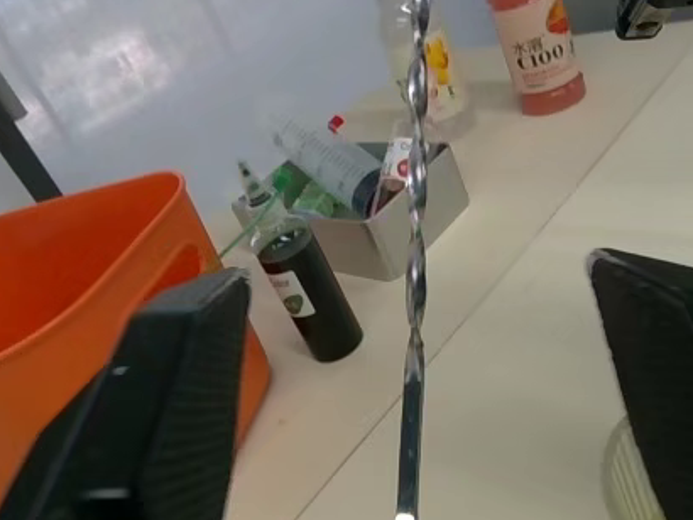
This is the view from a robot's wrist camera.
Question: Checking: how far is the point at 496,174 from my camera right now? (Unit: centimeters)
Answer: 56.1

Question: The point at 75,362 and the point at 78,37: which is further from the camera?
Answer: point at 78,37

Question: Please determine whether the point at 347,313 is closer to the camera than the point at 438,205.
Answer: yes

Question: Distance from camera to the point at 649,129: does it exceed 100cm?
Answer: no

